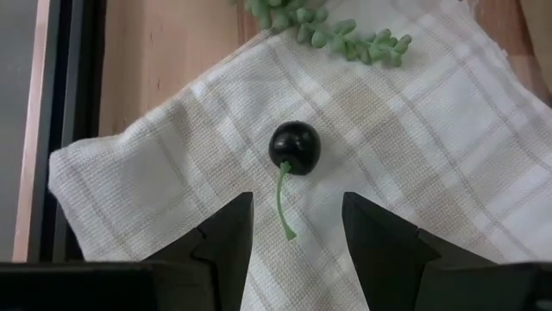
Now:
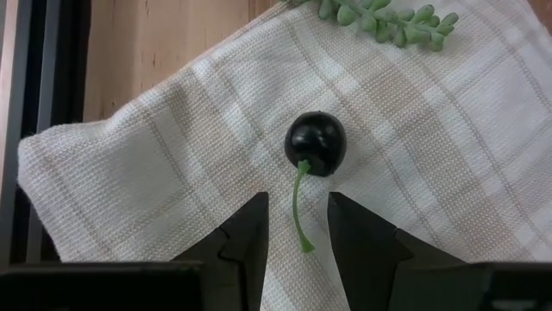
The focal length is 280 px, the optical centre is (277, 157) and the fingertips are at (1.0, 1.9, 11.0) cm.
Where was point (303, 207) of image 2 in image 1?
[287, 202]
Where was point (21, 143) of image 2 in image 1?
[52, 155]
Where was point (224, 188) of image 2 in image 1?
[219, 189]
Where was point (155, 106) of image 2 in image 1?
[160, 122]
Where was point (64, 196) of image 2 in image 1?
[86, 197]
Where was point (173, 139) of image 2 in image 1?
[176, 148]
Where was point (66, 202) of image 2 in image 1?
[88, 202]
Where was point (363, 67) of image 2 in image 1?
[335, 83]
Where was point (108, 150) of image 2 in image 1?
[122, 159]
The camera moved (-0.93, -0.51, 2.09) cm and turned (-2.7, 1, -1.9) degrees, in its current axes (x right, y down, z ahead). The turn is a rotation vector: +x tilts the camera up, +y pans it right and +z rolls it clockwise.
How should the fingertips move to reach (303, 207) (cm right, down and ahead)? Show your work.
In image 1: (287, 202)
Lens distortion: small
Corrected for the turn = (287, 202) rotated by (2.7, -1, 1.9) degrees = (281, 189)
Shift in x = 281 − 303 = -22 px
Pixels from centre = 281 − 277 = 4 px
Depth = (focal length × move right − pixels from centre × move ahead) / shift = (280 × (-0.93) − 4 × 2.09) / (-22) = (-260.4 − 8.36) / (-22) = -268.76 / (-22) = 12.2 cm
Right of the camera = (x − centre x) × depth / focal length = (303 − 277) × 12.2 / 280 = 1.1 cm
Down from the camera = (y − centre y) × depth / focal length = (207 − 157) × 12.2 / 280 = 2.2 cm
From the fingertips = (right, down, depth) − fingertips = (1.1, 2.2, 12.2) − (1.0, 1.9, 11.0) = (0.1, 0.3, 1.2) cm
Would the fingertips close on that exact spot? maybe
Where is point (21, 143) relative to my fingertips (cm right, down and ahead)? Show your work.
In image 1: (52, 155)
Lens distortion: small
Corrected for the turn = (52, 155) rotated by (2.7, -1, 1.9) degrees = (44, 134)
Shift in x = 44 − 21 = 23 px
Pixels from centre = 44 − 277 = -233 px
Depth = (focal length × move right − pixels from centre × move ahead) / shift = (280 × (-0.93) − (-233) × 2.09) / 23 = (-260.4 − (-486.97)) / 23 = 226.57 / 23 = 9.9 cm
Right of the camera = (x − centre x) × depth / focal length = (21 − 277) × 9.9 / 280 = -9.1 cm
Down from the camera = (y − centre y) × depth / focal length = (143 − 157) × 9.9 / 280 = -0.5 cm
From the fingertips = (right, down, depth) − fingertips = (-9.1, -0.5, 9.9) − (1.0, 1.9, 11.0) = (-10.1, -2.4, -1.1) cm
Would the fingertips close on that exact spot? no
